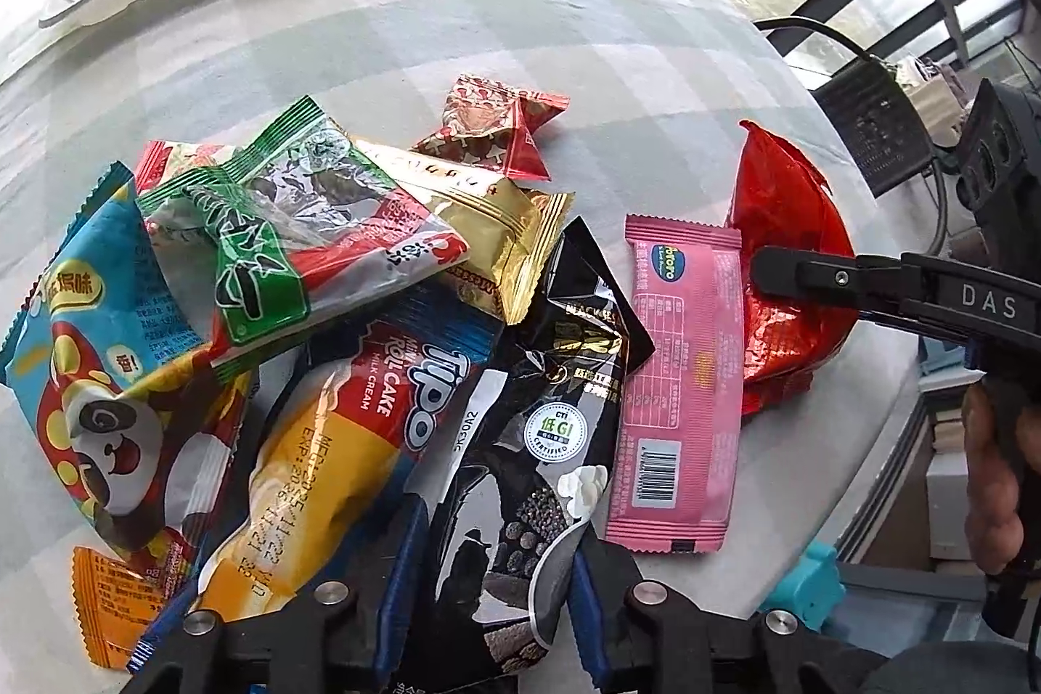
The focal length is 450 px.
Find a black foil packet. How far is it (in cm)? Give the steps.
Position in the image: (521, 474)
Opposite edges: (423, 461), (589, 519)
Apparent span = √((589 - 423)² + (519 - 461)²) = 176 px
Physical span ≈ 4.1 cm
Depth = focal length · physical span / apparent span = 450 · 4.1 / 176 = 10.5 cm
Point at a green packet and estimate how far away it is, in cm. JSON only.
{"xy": [311, 212], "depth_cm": 8.7}
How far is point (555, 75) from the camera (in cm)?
15.4
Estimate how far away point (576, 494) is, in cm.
10.0
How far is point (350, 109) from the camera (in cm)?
12.8
